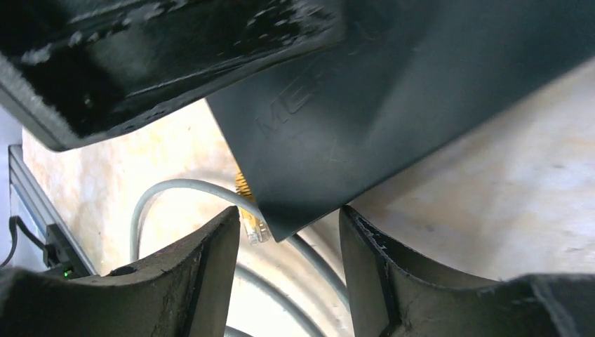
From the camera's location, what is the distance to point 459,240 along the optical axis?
0.399 feet

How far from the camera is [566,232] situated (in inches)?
3.99

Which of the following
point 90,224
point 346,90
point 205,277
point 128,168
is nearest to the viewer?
point 205,277

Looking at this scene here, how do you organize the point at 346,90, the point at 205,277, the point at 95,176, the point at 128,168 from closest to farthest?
the point at 205,277 → the point at 346,90 → the point at 128,168 → the point at 95,176

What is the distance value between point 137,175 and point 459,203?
0.845 feet

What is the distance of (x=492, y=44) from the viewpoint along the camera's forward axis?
0.08 meters

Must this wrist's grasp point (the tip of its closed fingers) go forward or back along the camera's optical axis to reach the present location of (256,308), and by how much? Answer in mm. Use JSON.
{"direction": "forward", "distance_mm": 51}

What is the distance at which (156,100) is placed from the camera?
8.4 centimetres

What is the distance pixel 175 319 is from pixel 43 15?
7.7 cm

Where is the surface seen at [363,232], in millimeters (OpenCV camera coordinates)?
(23, 22, 107)

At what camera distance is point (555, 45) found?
76 millimetres

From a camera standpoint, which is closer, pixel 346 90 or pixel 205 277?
pixel 205 277

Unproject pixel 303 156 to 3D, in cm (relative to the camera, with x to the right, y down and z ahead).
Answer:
(0.2, -0.6, 13.1)

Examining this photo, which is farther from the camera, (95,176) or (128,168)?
(95,176)

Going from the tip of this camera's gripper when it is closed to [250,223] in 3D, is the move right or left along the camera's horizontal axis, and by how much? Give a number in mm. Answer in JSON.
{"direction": "left", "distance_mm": 25}

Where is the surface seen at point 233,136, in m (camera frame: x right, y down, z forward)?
(-0.033, -0.017, 0.153)

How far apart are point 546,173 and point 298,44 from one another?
9.4 centimetres

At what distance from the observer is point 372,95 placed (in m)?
0.11

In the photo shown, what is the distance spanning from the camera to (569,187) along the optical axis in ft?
0.33

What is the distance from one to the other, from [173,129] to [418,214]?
0.600 feet

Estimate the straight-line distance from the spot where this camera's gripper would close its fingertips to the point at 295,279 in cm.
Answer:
5.1

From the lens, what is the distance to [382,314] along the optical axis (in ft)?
0.26

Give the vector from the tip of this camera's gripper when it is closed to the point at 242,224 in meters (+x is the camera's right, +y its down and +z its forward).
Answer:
(-0.032, 0.014, 0.048)

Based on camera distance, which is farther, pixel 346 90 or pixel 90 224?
pixel 90 224

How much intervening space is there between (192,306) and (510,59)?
4.28 inches

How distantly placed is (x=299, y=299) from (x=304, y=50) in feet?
0.46

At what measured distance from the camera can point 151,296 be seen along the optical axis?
0.186 ft
